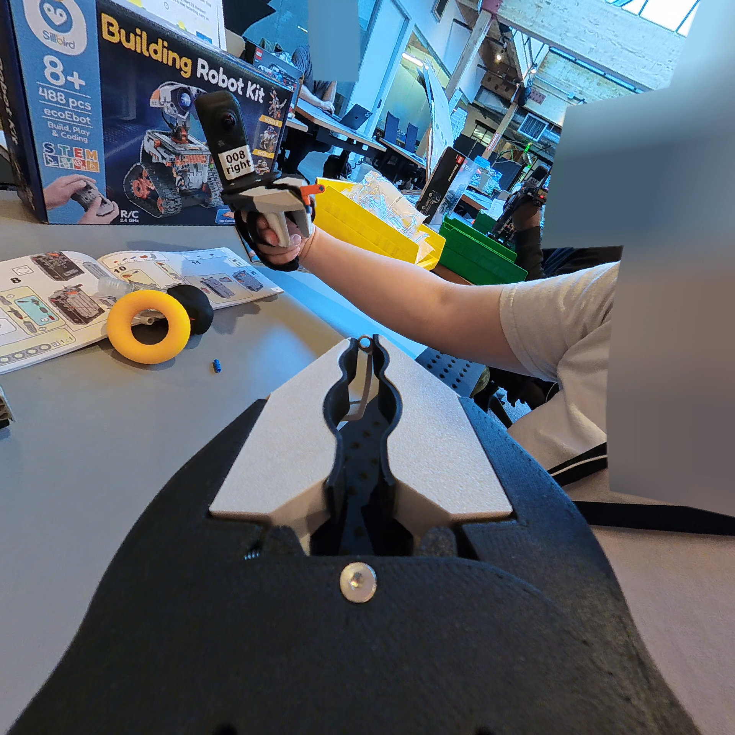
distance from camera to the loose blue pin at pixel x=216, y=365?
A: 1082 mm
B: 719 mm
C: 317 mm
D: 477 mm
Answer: C
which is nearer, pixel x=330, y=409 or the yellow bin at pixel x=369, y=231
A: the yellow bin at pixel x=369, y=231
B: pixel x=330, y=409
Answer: B
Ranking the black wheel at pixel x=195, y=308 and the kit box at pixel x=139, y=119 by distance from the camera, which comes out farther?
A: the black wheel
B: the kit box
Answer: B
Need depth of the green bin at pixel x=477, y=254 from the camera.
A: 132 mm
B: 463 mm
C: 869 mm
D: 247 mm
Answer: C
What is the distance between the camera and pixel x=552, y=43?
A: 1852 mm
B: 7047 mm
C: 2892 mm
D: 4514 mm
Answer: D
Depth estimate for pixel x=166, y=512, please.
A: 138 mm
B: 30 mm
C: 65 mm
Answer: C
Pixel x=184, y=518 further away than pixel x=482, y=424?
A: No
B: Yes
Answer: A
